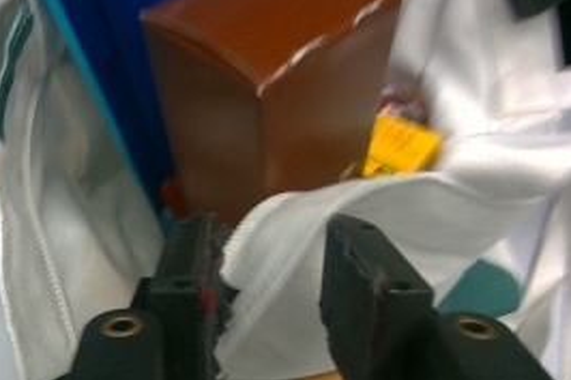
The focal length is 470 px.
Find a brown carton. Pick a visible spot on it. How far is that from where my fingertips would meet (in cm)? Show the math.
Where the fingertips would meet: pixel (269, 247), depth: about 11.2 cm
Brown carton: pixel (269, 48), depth: about 12.1 cm
Ahead = object depth - fingertip depth = 12.1 - 11.2 = 0.9 cm
Right of the fingertips: about 0.1 cm
Down from the fingertips: about -5.2 cm
Straight-line distance = sqrt(ahead^2 + right^2 + down^2) = sqrt(0.9^2 + 0.1^2 + (-5.2)^2) = 5.3 cm
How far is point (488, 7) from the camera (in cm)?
23.5
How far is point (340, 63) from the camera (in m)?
0.13
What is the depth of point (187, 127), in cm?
15.1
